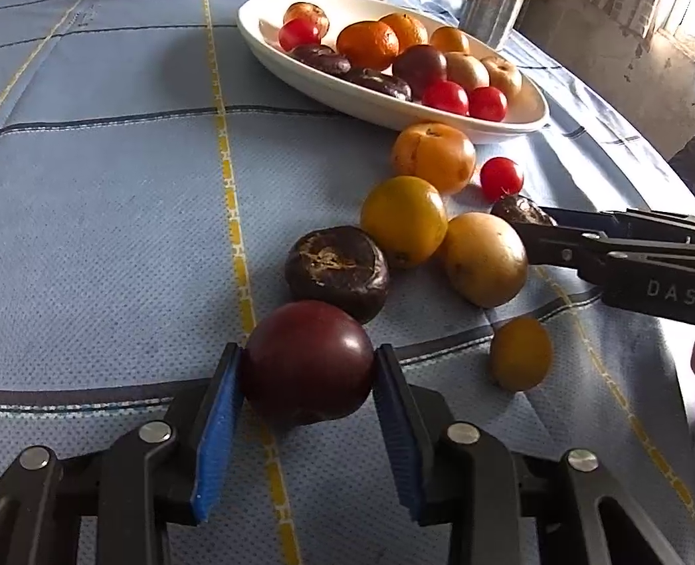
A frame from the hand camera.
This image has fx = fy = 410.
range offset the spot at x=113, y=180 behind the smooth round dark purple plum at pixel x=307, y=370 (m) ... 0.06
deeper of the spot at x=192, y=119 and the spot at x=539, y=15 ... spot at x=539, y=15
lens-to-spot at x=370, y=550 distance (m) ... 0.11
